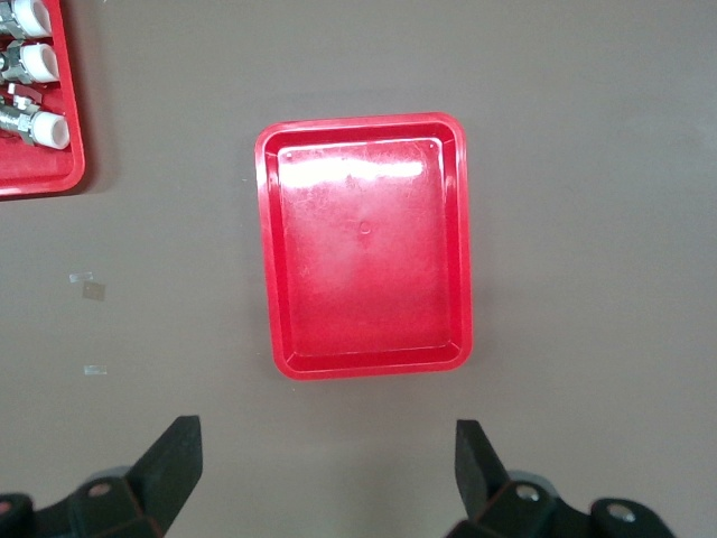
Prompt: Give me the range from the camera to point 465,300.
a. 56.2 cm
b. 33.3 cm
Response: a

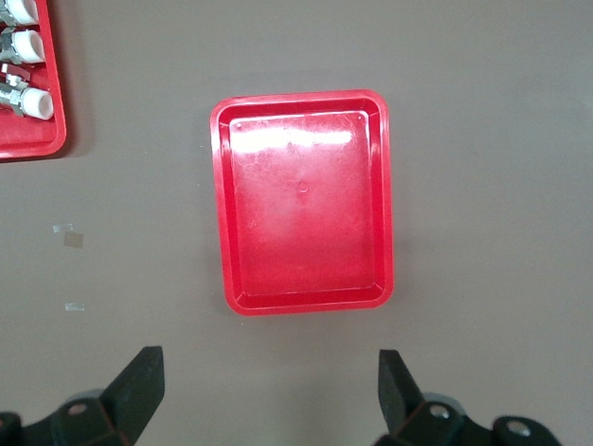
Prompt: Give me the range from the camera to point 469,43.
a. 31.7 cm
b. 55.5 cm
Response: b

